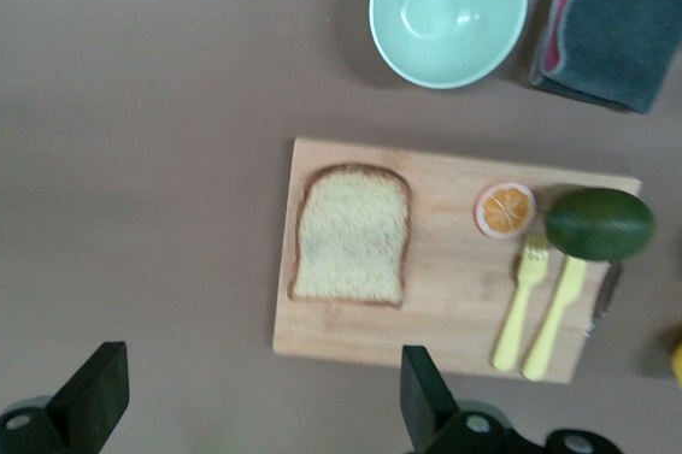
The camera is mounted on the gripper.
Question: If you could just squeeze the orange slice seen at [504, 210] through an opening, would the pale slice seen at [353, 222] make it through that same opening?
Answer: No.

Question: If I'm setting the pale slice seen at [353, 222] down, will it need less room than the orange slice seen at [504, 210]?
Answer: No.

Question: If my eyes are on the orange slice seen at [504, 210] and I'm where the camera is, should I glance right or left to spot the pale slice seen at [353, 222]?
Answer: Left.

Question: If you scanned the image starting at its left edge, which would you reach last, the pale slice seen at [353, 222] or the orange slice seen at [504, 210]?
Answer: The orange slice.

